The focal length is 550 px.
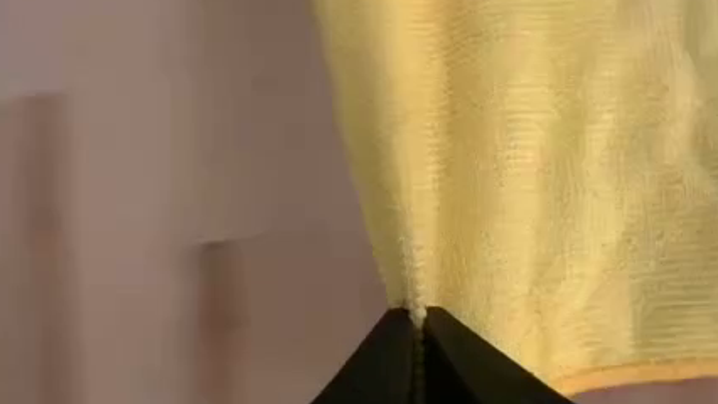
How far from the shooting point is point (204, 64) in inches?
6.52

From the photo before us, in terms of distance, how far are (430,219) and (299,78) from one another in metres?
0.058

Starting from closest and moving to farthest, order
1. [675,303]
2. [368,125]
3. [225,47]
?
[675,303]
[368,125]
[225,47]

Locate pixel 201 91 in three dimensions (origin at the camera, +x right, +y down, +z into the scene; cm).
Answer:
(-4.6, -3.2, 16.5)

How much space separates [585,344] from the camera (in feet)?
0.404

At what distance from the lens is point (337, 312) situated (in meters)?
0.145

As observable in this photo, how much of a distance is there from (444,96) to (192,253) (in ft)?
0.272

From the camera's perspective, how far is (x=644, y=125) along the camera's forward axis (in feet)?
0.424

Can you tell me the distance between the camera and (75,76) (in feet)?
0.579

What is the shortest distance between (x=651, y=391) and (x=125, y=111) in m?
0.164

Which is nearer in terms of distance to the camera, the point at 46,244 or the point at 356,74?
the point at 356,74

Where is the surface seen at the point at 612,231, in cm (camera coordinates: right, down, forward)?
(5.9, 0.7, 12.6)

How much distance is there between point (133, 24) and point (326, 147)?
75mm

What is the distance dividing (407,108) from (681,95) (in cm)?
6.5

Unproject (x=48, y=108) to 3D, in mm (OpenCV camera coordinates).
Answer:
(-99, -30, 178)

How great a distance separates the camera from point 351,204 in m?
0.149

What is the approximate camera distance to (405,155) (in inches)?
5.35

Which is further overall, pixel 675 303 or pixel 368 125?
pixel 368 125

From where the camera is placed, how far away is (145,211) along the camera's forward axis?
16.4 centimetres

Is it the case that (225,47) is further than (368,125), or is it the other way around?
(225,47)

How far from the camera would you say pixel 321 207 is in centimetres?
15.1

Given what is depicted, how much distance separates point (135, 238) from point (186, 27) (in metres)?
0.065

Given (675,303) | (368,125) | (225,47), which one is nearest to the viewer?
(675,303)
